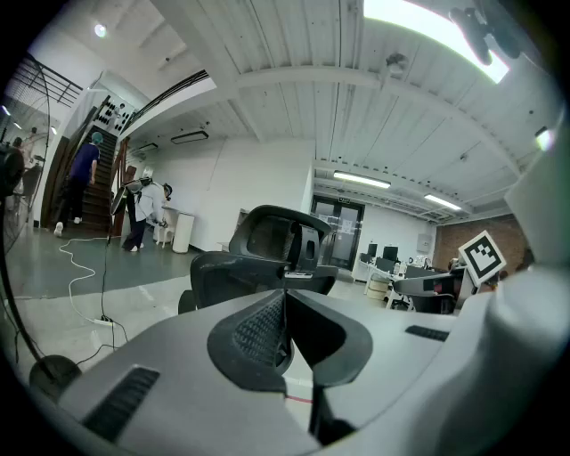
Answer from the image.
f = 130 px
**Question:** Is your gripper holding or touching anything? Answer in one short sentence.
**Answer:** No, there is nothing between the gripper's fingers.

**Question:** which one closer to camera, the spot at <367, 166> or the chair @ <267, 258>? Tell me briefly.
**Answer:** The chair @ <267, 258>, by the look of it.

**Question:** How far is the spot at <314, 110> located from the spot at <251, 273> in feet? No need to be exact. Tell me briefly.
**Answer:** Best guess: 7 feet.

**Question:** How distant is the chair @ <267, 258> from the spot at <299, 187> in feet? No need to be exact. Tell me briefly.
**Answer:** 6 feet or so.

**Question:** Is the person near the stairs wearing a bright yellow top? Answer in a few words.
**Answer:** No, it's dark blue or purple.

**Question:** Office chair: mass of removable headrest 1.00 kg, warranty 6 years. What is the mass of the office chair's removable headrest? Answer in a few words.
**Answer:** 1.00 kg

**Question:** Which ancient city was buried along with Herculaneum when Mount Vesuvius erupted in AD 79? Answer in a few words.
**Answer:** Pompeii

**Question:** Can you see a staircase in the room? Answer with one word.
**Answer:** Yes

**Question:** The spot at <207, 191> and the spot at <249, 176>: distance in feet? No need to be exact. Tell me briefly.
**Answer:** Somewhere around 3 feet.

